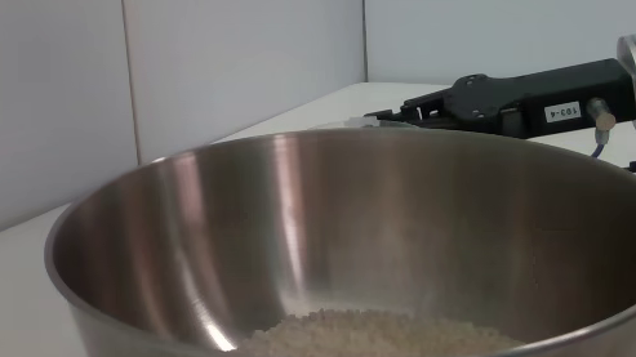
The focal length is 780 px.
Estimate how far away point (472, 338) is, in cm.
34.0
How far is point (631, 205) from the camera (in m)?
0.28
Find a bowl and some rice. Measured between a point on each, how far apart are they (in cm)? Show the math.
Bowl: at (354, 218), depth ≈ 38.3 cm
Rice: at (368, 338), depth ≈ 35.7 cm
Gap across the image ≈ 5.0 cm
Depth gap = 38.3 - 35.7 = 2.6 cm
Straight-line distance = √(gap across the image² + depth gap²) = √(5.0² + 2.6²) = 5.6 cm
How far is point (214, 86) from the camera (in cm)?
72.6
